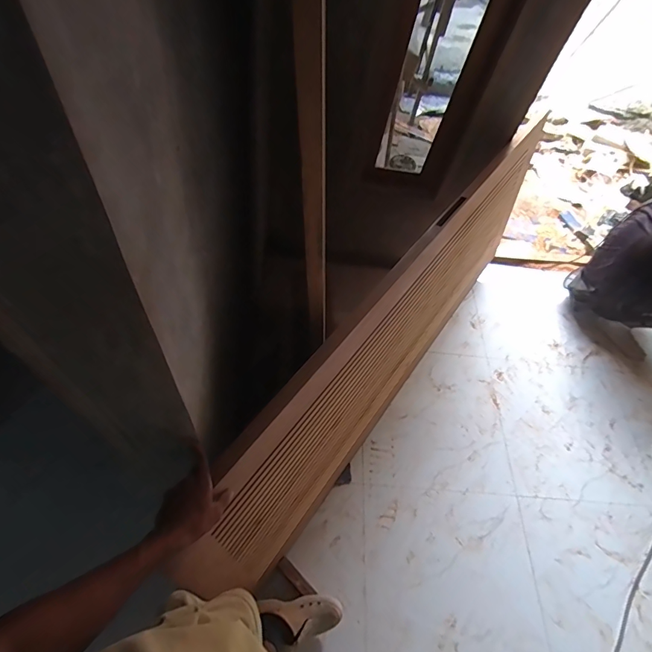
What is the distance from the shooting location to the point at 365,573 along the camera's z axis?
4.236 feet

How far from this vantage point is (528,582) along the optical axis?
131.6 centimetres

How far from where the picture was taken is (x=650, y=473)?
1.555 meters

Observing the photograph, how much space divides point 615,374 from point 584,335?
0.204 meters

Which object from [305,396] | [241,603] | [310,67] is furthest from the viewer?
[305,396]

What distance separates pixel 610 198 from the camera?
2355mm

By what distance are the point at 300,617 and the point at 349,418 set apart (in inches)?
21.69

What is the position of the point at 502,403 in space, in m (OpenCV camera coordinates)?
(0.720, 0.313, 1.655)

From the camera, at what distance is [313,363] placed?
32.46 inches

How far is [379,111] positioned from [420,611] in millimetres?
1630

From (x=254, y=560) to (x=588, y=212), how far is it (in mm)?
2442

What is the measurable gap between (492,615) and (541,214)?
199.0cm

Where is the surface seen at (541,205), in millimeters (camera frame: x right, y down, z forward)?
(1243, -697, 2320)

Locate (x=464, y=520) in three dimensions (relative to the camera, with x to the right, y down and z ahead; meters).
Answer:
(0.473, 0.666, 1.402)

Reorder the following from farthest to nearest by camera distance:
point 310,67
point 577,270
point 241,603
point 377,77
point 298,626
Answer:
point 577,270, point 377,77, point 298,626, point 241,603, point 310,67

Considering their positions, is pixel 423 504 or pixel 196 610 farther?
pixel 423 504

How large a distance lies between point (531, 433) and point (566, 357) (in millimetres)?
419

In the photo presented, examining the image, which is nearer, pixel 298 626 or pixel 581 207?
pixel 298 626

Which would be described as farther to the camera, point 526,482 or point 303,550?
point 526,482

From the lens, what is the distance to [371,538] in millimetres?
1346

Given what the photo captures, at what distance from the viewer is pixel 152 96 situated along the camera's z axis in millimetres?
307

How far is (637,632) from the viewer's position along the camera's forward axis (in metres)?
1.289

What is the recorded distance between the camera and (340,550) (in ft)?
4.302
